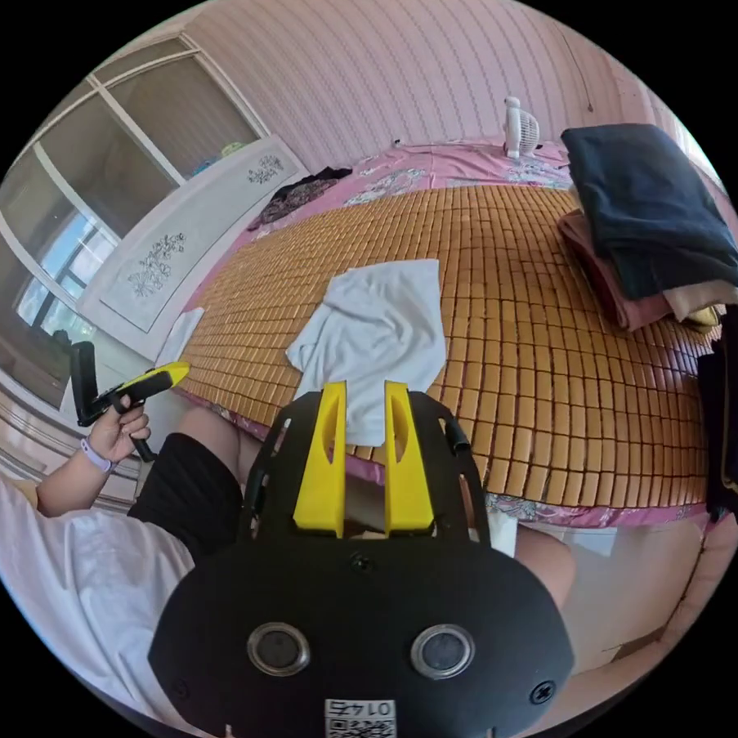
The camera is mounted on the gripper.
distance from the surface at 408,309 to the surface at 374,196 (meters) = 0.686
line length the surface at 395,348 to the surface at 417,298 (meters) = 0.101
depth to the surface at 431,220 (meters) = 0.514
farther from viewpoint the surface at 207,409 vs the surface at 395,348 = surface at 207,409
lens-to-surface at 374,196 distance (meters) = 0.759
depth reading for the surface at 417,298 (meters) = 0.379
